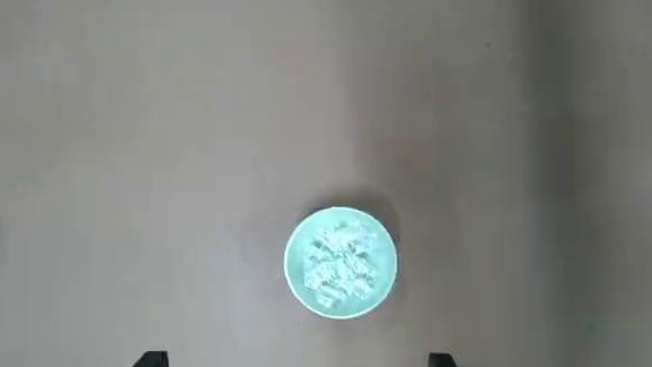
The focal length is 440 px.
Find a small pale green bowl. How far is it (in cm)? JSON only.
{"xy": [384, 256], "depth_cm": 55.0}
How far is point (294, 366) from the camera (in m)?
0.591
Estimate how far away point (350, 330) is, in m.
0.586
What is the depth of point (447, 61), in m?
0.556
